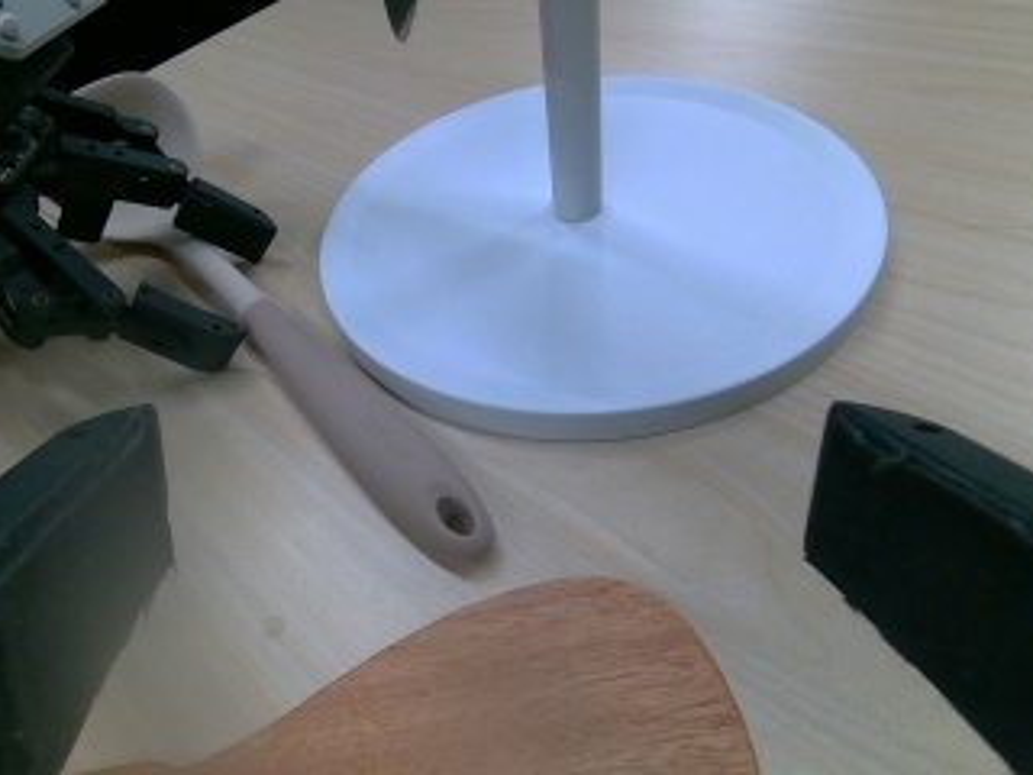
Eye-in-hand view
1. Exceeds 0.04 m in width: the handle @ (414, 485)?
No
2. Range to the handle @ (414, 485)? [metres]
0.20
